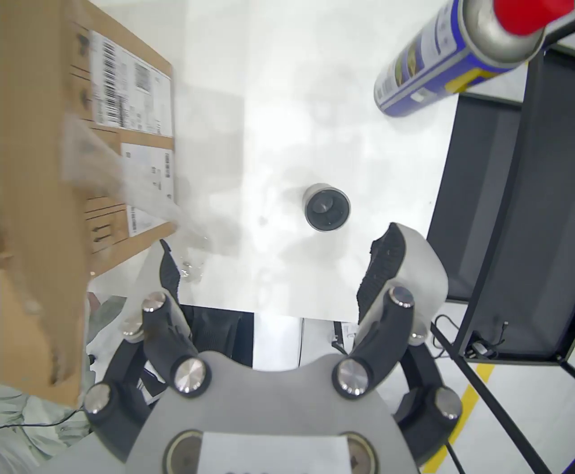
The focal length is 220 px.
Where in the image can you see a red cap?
(529,13)

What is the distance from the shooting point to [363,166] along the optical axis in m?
0.291

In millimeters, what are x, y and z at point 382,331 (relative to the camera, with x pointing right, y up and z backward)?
(34, -34, -66)

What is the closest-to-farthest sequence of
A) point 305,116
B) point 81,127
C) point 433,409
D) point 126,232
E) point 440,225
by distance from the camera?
point 433,409, point 81,127, point 126,232, point 305,116, point 440,225

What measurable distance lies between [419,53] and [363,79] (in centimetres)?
11.0

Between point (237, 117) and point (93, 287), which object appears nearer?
point (237, 117)

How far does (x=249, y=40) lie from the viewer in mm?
261

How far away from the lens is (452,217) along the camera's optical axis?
0.817 m

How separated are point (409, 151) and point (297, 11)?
22.9cm

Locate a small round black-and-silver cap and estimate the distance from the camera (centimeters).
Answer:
[327,209], 26.1 centimeters

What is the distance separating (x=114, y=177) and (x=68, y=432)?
91.9 centimetres

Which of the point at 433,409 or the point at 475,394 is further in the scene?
the point at 475,394

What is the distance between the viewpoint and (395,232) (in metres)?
0.097

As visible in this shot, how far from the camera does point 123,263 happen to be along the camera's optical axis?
367 mm

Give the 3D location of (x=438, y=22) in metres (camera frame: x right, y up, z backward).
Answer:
(0.114, 0.145, -0.131)

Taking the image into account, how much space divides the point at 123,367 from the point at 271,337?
26.18 inches

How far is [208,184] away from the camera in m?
0.319

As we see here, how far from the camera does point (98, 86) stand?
176 mm

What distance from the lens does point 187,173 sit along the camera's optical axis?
1.040ft
